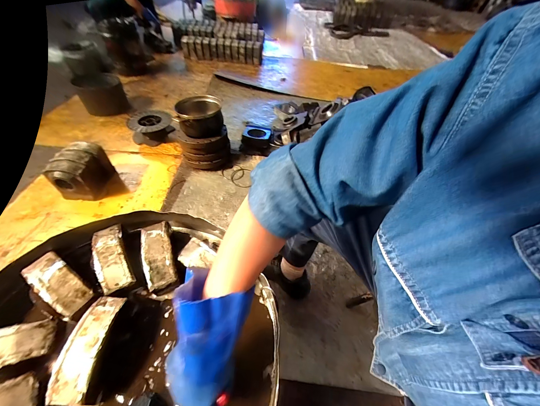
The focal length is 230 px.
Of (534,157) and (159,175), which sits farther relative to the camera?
(159,175)

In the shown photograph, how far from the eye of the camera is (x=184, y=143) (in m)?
1.124

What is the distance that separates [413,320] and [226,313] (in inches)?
7.76

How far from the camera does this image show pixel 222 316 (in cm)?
27.3

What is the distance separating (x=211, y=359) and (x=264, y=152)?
1152 millimetres

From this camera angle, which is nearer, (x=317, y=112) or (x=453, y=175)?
(x=453, y=175)

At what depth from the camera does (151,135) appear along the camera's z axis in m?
1.421

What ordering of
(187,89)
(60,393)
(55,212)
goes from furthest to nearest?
1. (187,89)
2. (55,212)
3. (60,393)

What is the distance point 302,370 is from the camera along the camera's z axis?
687 millimetres

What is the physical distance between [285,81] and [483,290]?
2.219 meters

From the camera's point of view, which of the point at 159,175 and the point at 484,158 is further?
the point at 159,175

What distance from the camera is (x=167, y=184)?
1.180 metres

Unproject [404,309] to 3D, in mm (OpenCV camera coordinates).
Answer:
(128, 101, 219)

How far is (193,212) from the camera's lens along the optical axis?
3.411 ft

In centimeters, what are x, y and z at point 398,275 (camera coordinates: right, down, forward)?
(12.4, 7.0, 22.0)

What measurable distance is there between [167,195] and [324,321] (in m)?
0.864

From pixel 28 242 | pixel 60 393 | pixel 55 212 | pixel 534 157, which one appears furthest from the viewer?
pixel 55 212

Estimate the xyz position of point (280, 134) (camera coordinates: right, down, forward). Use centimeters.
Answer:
(5.8, -39.6, 131.1)

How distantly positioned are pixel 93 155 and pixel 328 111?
1231 millimetres

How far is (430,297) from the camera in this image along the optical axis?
0.208 meters

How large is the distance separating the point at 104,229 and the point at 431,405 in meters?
0.655

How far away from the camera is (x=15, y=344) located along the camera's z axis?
382 mm

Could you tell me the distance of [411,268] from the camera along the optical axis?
0.698 feet
